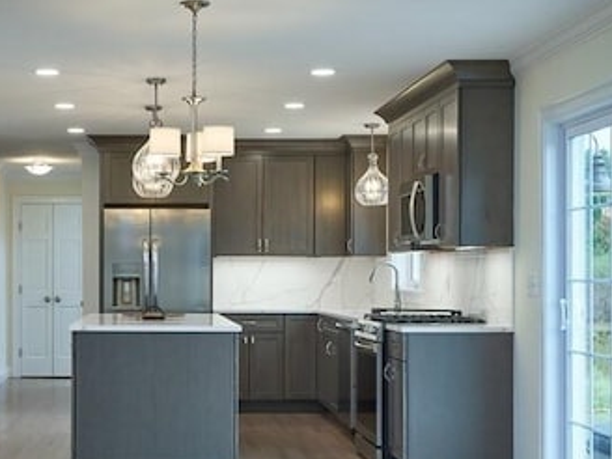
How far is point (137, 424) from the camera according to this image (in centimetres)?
588

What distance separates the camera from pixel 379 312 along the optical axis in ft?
23.2

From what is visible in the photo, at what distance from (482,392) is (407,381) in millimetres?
429

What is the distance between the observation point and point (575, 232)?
219 inches

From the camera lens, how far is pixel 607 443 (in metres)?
5.12

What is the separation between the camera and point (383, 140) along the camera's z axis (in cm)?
920

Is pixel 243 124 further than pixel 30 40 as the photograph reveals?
Yes

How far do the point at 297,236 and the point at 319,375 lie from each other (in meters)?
1.29

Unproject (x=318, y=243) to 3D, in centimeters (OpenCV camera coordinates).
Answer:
(11, 13, 948)

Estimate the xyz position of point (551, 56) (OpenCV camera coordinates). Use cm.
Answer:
(126, -89, 558)

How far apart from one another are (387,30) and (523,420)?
2.29 meters

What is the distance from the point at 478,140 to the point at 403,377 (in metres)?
1.41

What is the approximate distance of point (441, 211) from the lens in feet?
20.8

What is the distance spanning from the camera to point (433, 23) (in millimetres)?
5147

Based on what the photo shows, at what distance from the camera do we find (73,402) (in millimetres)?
5881

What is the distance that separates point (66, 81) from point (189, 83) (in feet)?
2.52

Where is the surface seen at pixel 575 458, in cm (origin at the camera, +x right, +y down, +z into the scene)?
(139, 118, 550)

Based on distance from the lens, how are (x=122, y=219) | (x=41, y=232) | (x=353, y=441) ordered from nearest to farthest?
(x=353, y=441)
(x=122, y=219)
(x=41, y=232)

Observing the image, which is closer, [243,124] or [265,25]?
[265,25]

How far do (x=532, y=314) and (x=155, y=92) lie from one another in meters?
2.83

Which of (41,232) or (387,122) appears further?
(41,232)

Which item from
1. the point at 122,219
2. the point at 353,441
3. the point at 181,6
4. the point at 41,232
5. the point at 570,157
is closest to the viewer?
the point at 181,6

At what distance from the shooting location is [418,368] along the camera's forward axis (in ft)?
19.8
